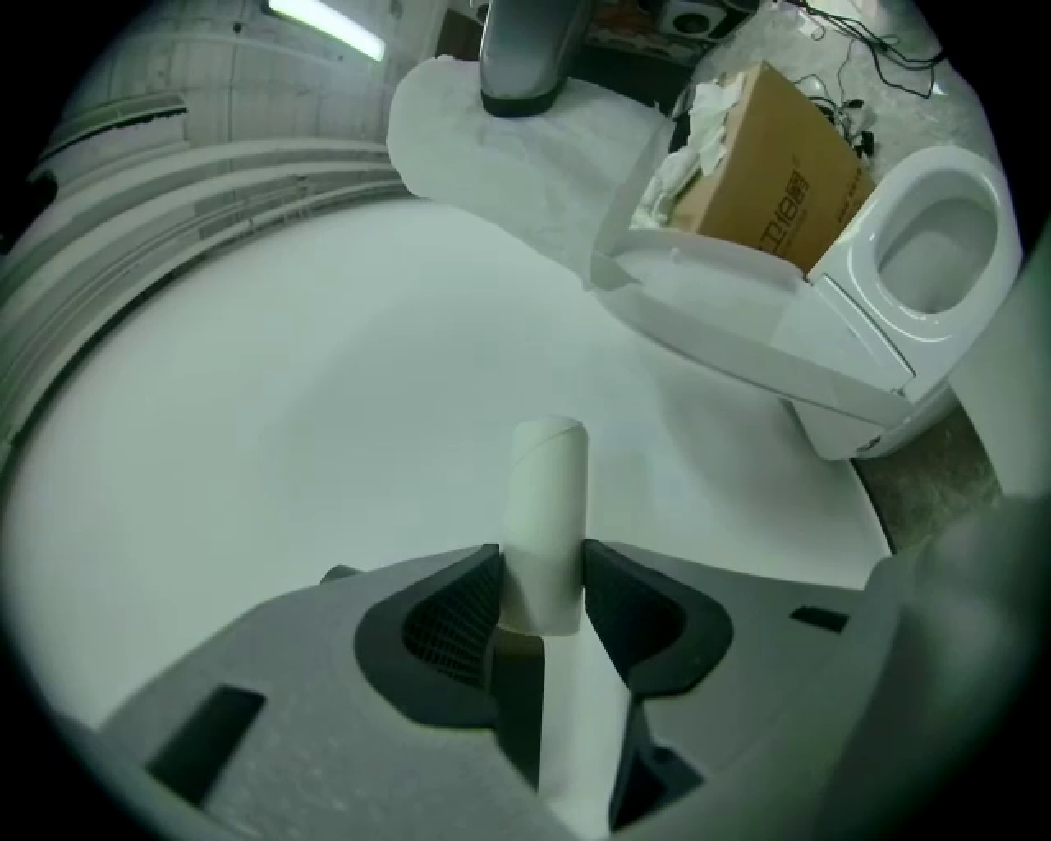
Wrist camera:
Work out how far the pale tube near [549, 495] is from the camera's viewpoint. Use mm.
115
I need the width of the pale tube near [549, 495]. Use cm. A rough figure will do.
4
